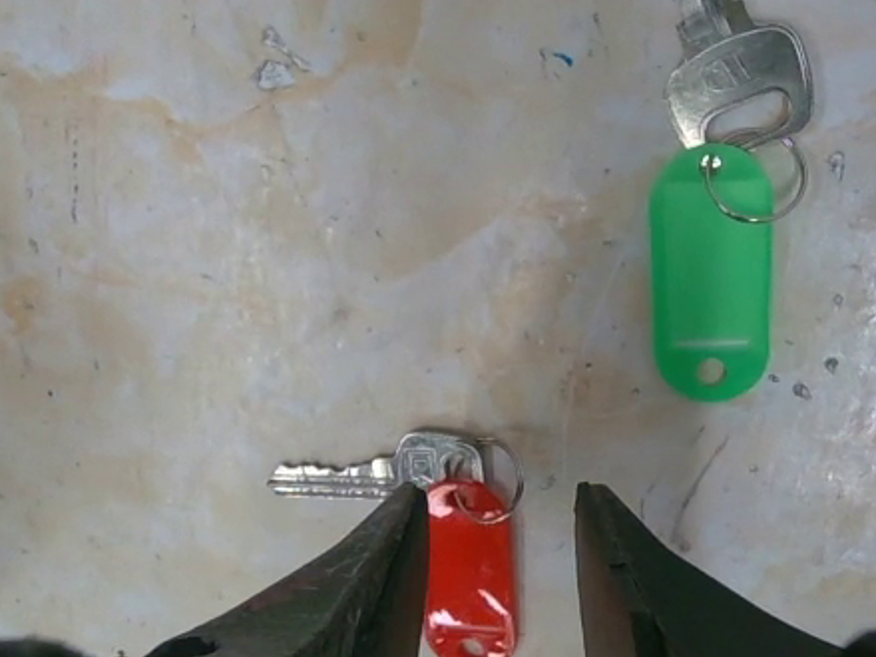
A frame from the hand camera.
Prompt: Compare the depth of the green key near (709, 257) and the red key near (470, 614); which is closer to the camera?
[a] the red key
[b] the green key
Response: [b]

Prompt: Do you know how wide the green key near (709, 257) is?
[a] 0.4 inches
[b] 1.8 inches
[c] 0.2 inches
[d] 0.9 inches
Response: [d]

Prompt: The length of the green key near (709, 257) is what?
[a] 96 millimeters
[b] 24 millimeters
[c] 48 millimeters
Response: [c]

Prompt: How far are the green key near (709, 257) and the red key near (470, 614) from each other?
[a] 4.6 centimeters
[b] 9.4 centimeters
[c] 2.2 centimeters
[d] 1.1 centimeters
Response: [b]

